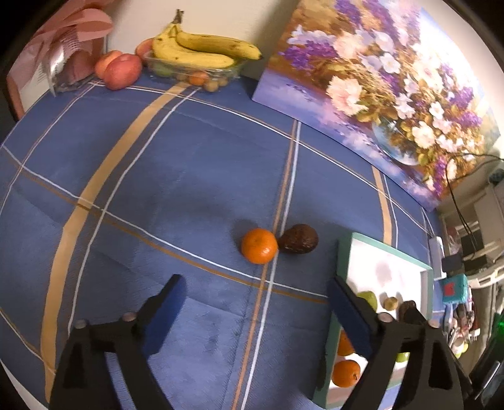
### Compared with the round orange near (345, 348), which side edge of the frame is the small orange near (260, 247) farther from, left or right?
Right.

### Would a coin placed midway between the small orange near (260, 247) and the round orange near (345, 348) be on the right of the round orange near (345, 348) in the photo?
No.

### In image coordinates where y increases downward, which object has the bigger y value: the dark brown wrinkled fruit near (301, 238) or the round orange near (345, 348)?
The round orange.

